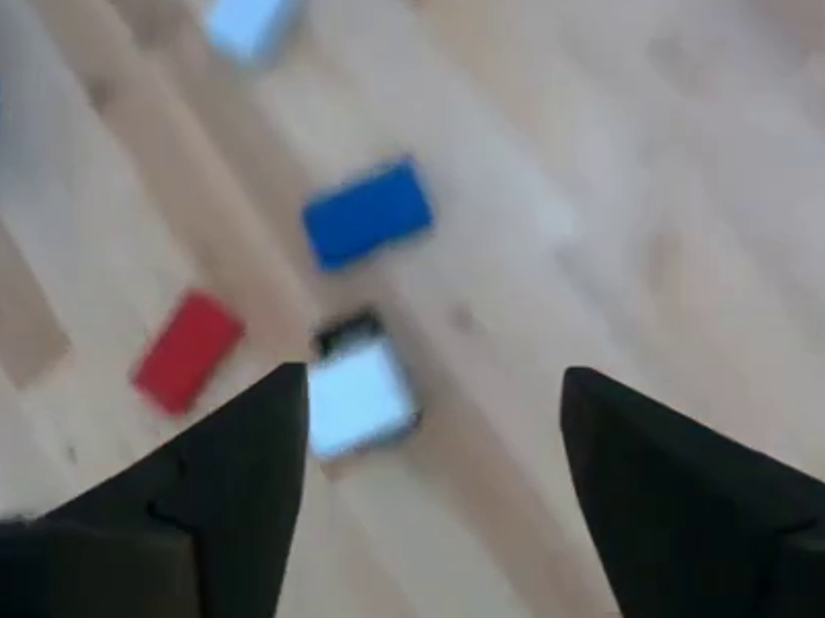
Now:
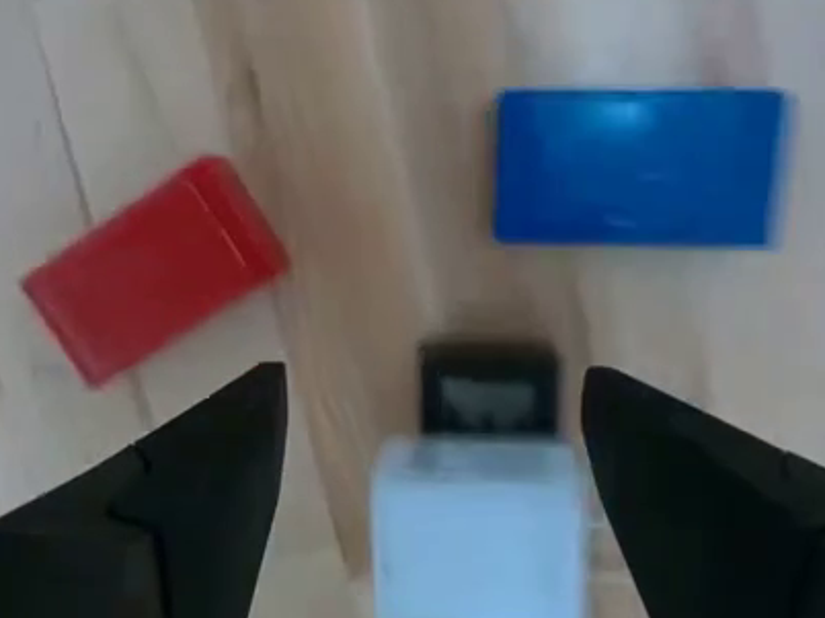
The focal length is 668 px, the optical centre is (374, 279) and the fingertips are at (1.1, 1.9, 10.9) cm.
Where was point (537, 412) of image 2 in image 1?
[371, 332]
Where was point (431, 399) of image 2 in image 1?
[326, 350]
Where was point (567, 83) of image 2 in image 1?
[332, 192]
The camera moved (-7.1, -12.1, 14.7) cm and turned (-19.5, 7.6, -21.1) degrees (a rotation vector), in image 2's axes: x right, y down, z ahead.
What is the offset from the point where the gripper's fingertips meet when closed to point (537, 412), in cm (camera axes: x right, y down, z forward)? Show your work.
Same point in image 1: (371, 332)
Lens distortion: small
Without the rotation = (371, 332) rotated by (19.5, -7.6, 21.1) degrees = (305, 83)
Shift in y = 83 − 412 = -329 px
Pixels from centre = 83 − 279 = -196 px
Depth = (focal length × move down − pixels from centre × move ahead) / shift = (668 × (-12.1) − (-196) × 14.7) / (-329) = (-8082.8 − (-2881.2)) / (-329) = -5201.6 / (-329) = 15.8 cm
Right of the camera = (x − centre x) × depth / focal length = (537 − 374) × 15.8 / 668 = 3.9 cm
Down from the camera = (y − centre y) × depth / focal length = (412 − 279) × 15.8 / 668 = 3.1 cm
From the fingertips = (right, down, depth) − fingertips = (3.9, 3.1, 15.8) − (1.1, 1.9, 10.9) = (2.8, 1.2, 4.9) cm
If I closed now, would that point be between the fingertips? no
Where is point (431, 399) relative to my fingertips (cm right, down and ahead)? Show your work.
Same point in image 1: (326, 350)
Lens distortion: small
Without the rotation = (326, 350) rotated by (19.5, -7.6, 21.1) degrees = (254, 83)
Shift in y = 83 − 399 = -316 px
Pixels from centre = 83 − 279 = -196 px
Depth = (focal length × move down − pixels from centre × move ahead) / shift = (668 × (-12.1) − (-196) × 14.7) / (-316) = (-8082.8 − (-2881.2)) / (-316) = -5201.6 / (-316) = 16.5 cm
Right of the camera = (x − centre x) × depth / focal length = (431 − 374) × 16.5 / 668 = 1.4 cm
Down from the camera = (y − centre y) × depth / focal length = (399 − 279) × 16.5 / 668 = 3.0 cm
From the fingertips = (right, down, depth) − fingertips = (1.4, 3.0, 16.5) − (1.1, 1.9, 10.9) = (0.3, 1.1, 5.6) cm
If I closed now, would that point be between the fingertips? no
